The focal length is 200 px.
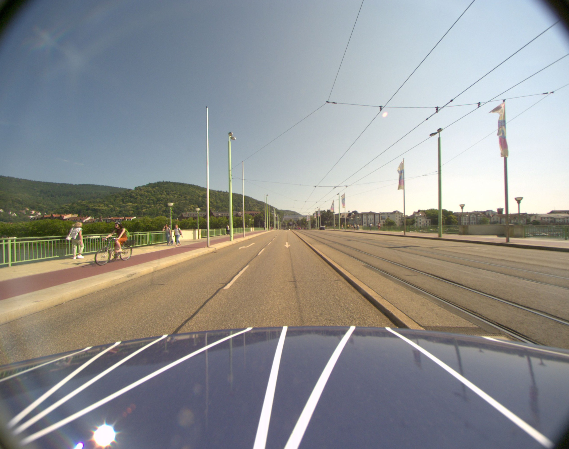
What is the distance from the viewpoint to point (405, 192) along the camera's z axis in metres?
25.9

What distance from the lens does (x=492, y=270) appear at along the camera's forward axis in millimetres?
6485

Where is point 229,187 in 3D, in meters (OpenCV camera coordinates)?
(-5.55, -3.88, 19.87)

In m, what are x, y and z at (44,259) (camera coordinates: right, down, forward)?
(-10.13, 1.39, 8.39)

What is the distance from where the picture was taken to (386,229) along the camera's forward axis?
40148mm

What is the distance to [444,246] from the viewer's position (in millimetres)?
14517

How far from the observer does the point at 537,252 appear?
11.2 metres

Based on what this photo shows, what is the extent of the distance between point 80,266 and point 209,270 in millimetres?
5307

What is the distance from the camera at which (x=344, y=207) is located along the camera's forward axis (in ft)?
171

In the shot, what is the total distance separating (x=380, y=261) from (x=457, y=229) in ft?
71.6

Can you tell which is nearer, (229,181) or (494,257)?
(494,257)

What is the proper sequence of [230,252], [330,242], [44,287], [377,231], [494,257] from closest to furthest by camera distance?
1. [44,287]
2. [494,257]
3. [230,252]
4. [330,242]
5. [377,231]

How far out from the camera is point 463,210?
2252 cm

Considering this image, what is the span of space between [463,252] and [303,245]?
9.80m

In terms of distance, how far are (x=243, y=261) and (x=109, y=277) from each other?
4.88 meters

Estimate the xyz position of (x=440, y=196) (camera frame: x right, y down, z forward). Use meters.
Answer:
(15.35, -2.96, 19.83)

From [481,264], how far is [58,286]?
13.7 meters

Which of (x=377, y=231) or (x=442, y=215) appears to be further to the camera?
(x=377, y=231)

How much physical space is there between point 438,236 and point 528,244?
8.37 metres

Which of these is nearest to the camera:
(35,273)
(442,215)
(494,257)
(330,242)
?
(35,273)

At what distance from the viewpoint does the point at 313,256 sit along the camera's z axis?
34.2ft

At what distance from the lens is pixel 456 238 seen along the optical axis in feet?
62.4

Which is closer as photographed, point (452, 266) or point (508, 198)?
point (452, 266)
